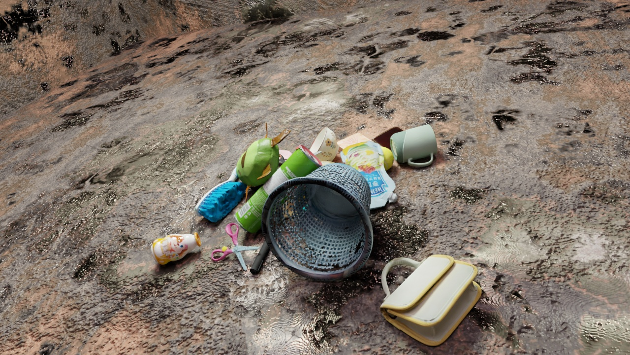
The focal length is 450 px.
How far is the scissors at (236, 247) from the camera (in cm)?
102.9
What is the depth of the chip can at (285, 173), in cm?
106.4
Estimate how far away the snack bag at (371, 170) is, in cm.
111.5
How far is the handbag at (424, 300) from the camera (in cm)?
81.3
